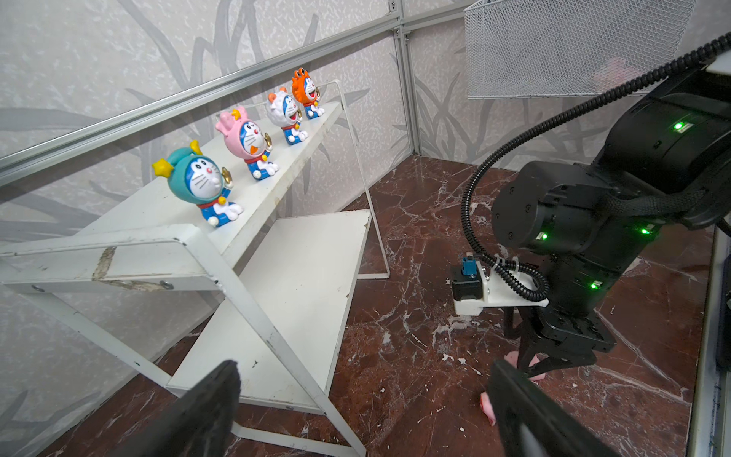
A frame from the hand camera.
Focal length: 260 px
- range to the point at column 387, row 339 (mm): 444
- range to the point at column 455, row 421 (mm): 337
- range to the point at column 420, row 73 (mm): 826
- range to the point at column 470, row 279 (mm): 281
- range to the point at column 596, row 295 (mm): 237
- range to the point at column 448, row 222 (mm): 621
- the point at column 189, row 298 distance to camera (mm): 595
- the point at column 420, row 73 → the point at column 470, row 279 length (mm): 753
